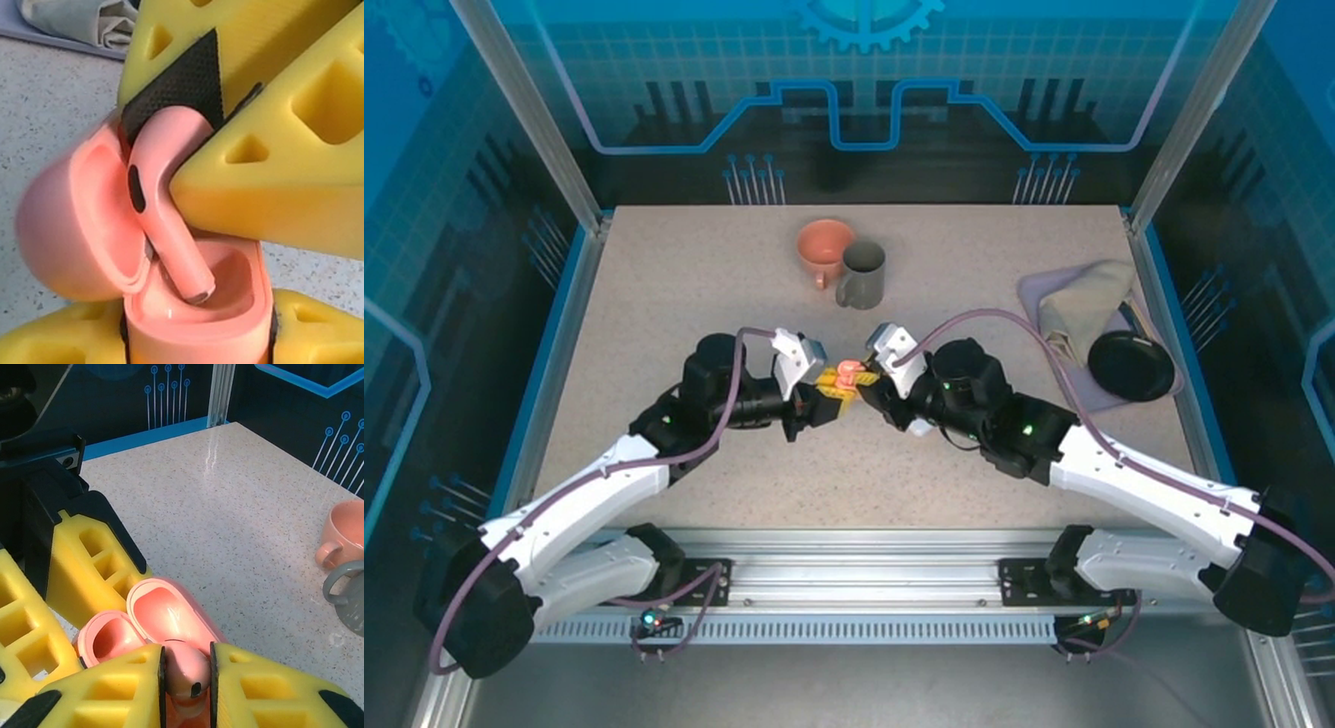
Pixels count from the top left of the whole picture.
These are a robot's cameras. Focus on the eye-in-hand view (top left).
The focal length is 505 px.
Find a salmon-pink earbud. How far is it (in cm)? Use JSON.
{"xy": [163, 189], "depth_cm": 8.0}
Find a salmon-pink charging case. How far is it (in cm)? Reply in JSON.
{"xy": [198, 357], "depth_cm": 6.3}
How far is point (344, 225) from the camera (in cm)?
7.5
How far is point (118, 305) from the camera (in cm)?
7.7
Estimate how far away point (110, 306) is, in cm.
7.7
